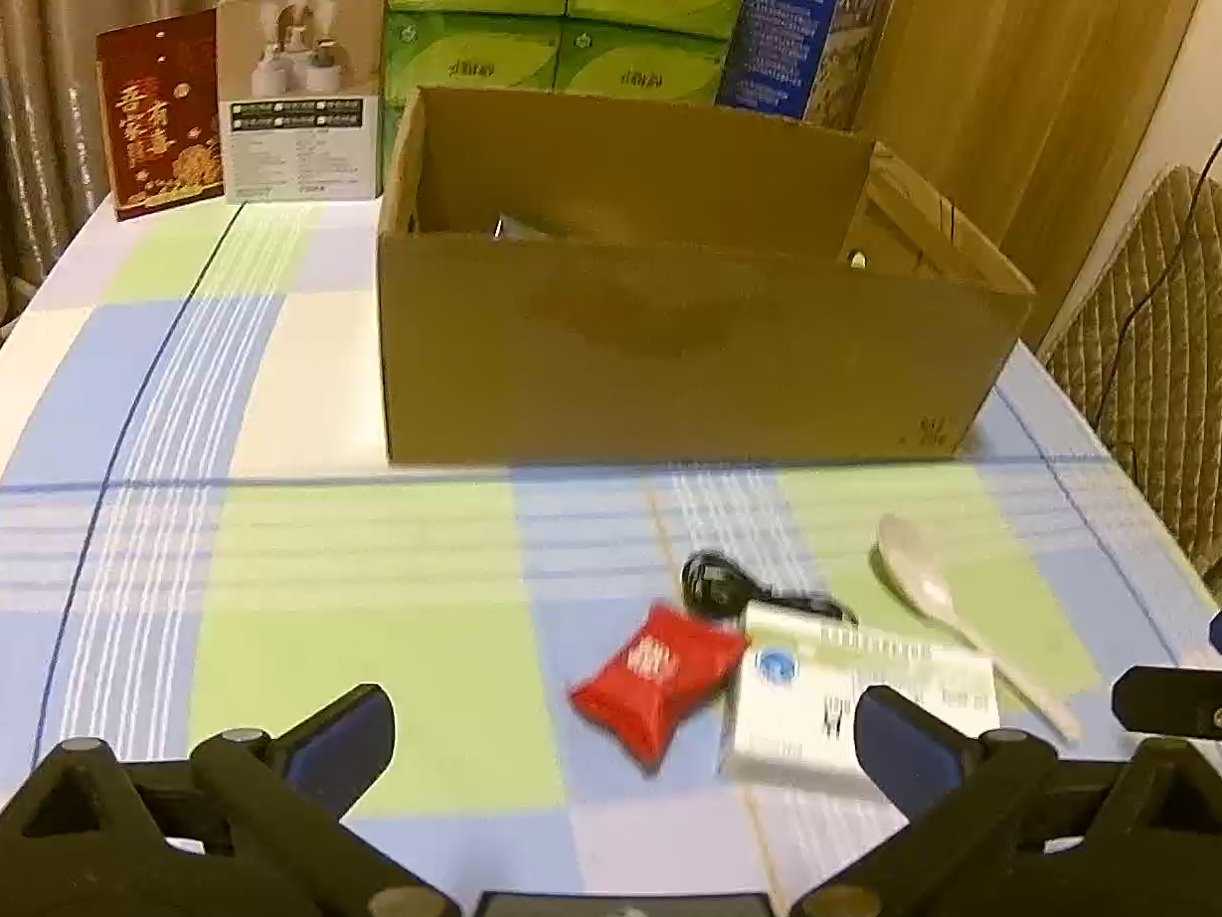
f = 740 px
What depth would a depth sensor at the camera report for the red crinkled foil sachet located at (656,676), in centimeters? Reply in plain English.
About 29.4 centimetres.
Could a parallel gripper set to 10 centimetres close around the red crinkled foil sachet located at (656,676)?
Yes
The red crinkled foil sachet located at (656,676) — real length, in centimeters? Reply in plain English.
Looks like 6.3 centimetres.
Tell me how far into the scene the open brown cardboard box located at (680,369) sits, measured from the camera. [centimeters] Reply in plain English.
Somewhere near 35.8 centimetres.
